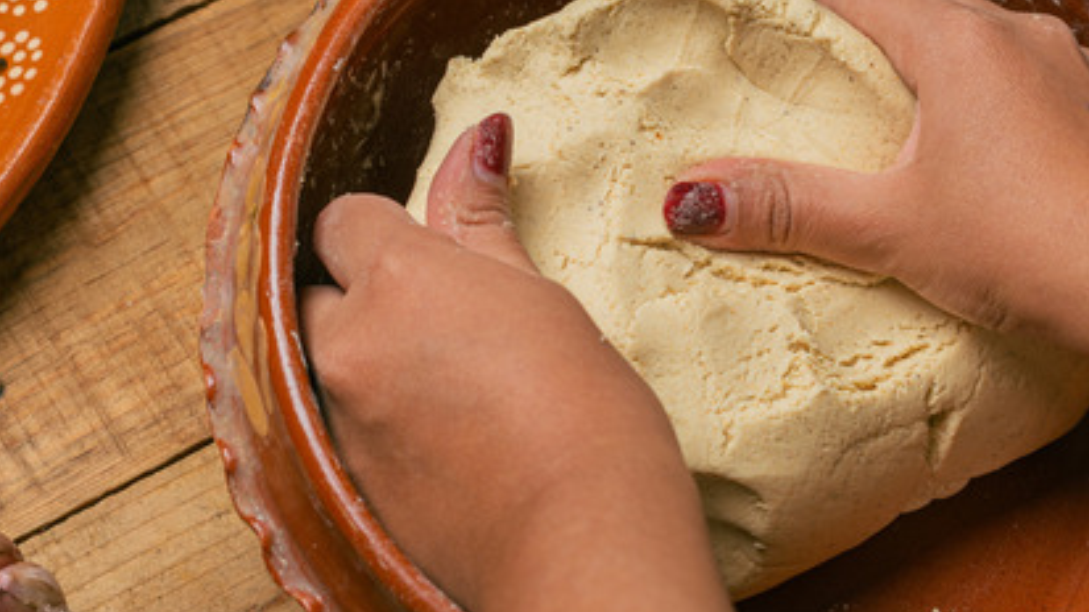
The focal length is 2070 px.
Quick one: depth of the clay bowl at (947, 592)? Round it. Reply in plain English.
Answer: The z-distance from the camera to the clay bowl at (947, 592) is 59 centimetres.
Quick one: depth of the masa dough at (747, 328)? Round it. Reply in plain English.
Answer: The z-distance from the camera to the masa dough at (747, 328) is 55 centimetres.
Quick one: depth of the spot at (156, 106)? Round it. Reply in plain English.
Answer: The z-distance from the camera to the spot at (156, 106) is 68 centimetres.
Quick one: depth of the spot at (570, 550)? Round it. Reply in plain English.
Answer: The z-distance from the camera to the spot at (570, 550) is 44 centimetres.
Quick one: depth of the spot at (109, 249)? Round it. Reply in plain English.
Answer: The z-distance from the camera to the spot at (109, 249) is 66 centimetres.
